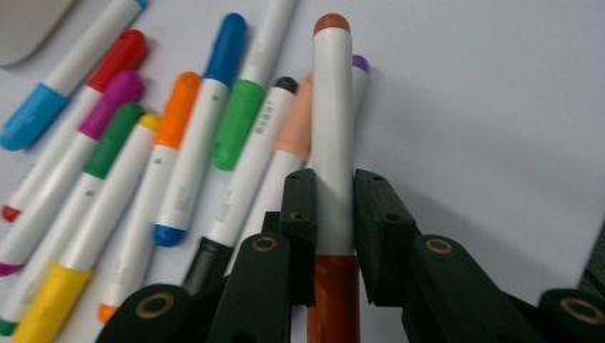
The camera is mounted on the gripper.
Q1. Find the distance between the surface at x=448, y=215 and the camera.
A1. Depth: 0.135 meters.

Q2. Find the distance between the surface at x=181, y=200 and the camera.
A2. Depth: 0.159 meters.

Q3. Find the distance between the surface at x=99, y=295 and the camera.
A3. Depth: 0.163 meters.

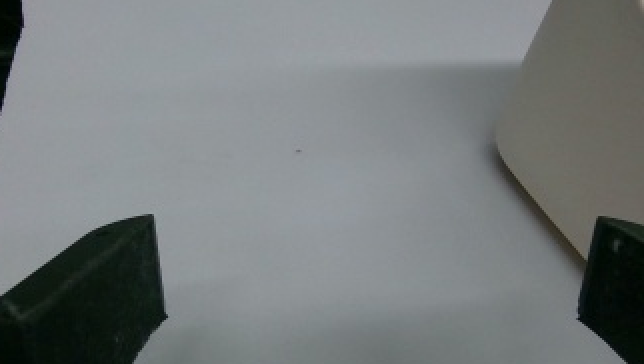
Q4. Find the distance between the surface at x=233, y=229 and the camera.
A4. Depth: 0.165 meters.

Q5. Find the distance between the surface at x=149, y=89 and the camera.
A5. Depth: 0.219 meters.

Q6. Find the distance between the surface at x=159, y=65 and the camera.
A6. Depth: 0.235 meters.

